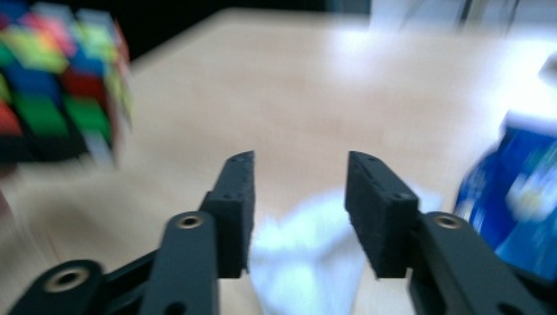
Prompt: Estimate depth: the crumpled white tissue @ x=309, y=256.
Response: 16.8 cm.

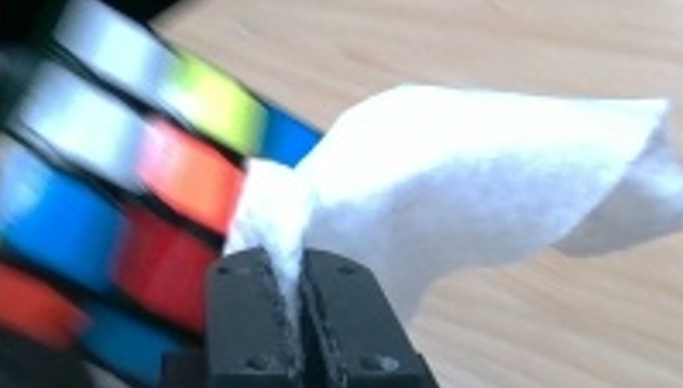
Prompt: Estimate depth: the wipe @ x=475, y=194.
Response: 13.2 cm.

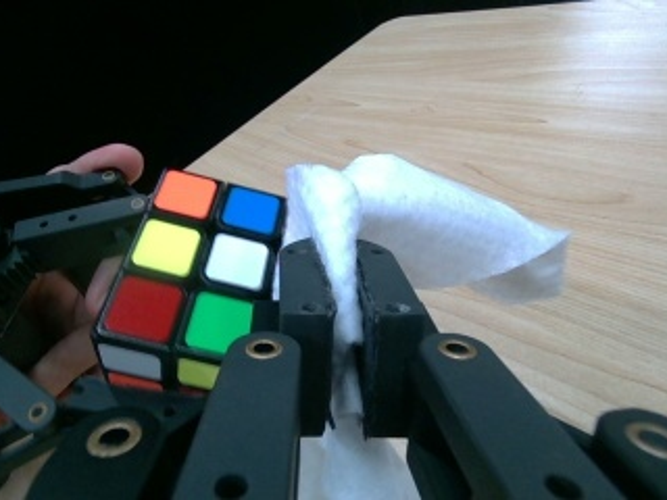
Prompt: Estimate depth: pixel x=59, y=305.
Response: 17.3 cm.

